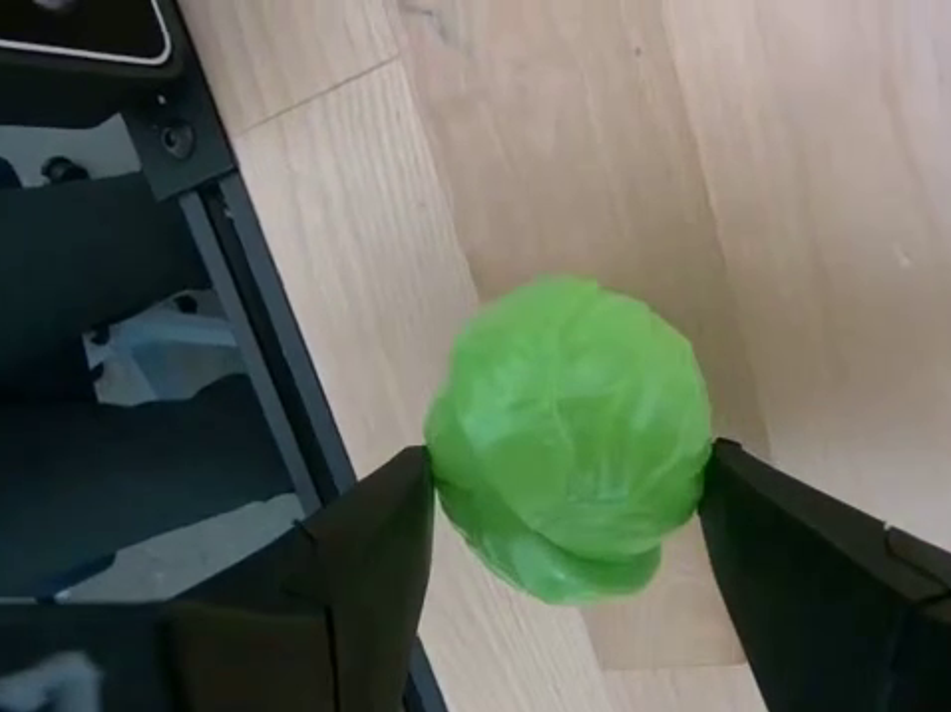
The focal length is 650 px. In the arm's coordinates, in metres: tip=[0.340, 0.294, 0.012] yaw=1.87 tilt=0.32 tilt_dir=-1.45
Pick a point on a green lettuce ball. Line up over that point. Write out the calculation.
Green lettuce ball: at (566, 438)
Going straight down, the gripper lands at: (564, 470)
Gap right in the image: about 0.003 m
Gap up in the image: about 0.012 m
Image right, in the arm's axes = (cos(yaw), sin(yaw)) = (cos(1.87), sin(1.87)) = (-0.295, 0.956)
Image up, in the arm's axes = (-sin(yaw), cos(yaw)) = (-0.956, -0.295)
Move = gap right * image right + gap up * image up = 0.003 * (-0.295, 0.956) + 0.012 * (-0.956, -0.295) = (-0.012, -0.001) m
Target = tip + move = (0.340, 0.294) + (-0.012, -0.001) = (0.328, 0.293) m
Distance to move = sqrt((-0.012)^2 + (-0.001)^2) = 0.012 m
Lined up before moving (within 0.02 m)? 0.012 < 0.02, so yes
